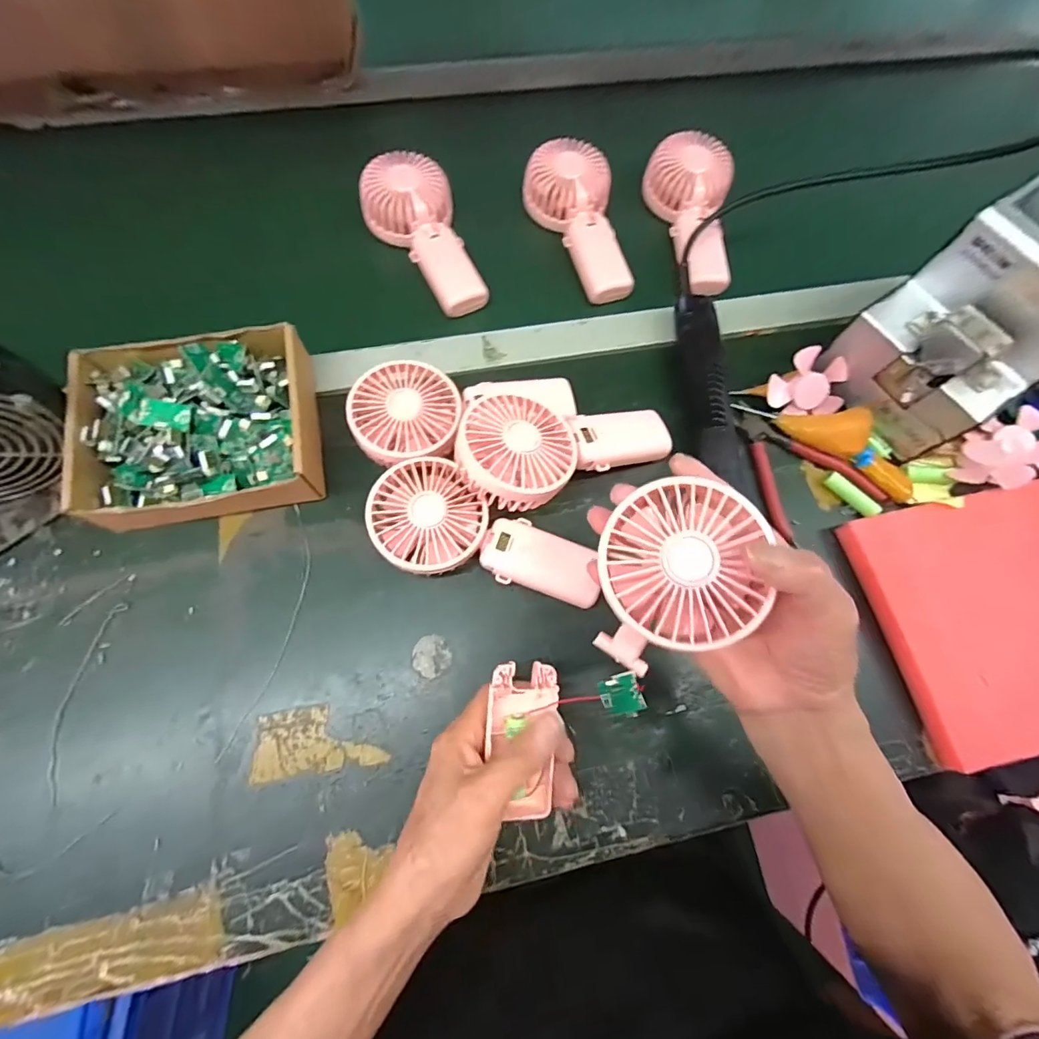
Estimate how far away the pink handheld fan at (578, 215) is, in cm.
48.1
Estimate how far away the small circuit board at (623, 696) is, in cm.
28.0
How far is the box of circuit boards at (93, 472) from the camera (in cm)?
37.8
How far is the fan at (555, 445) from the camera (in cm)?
37.7
